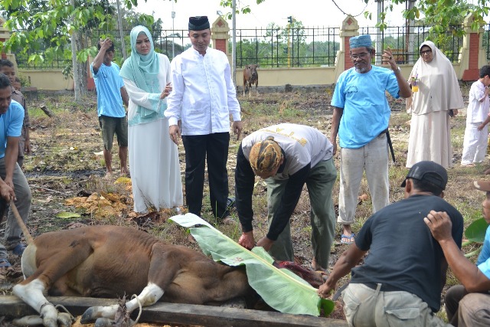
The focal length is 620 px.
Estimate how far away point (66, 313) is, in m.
4.176
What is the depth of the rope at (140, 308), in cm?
408.0
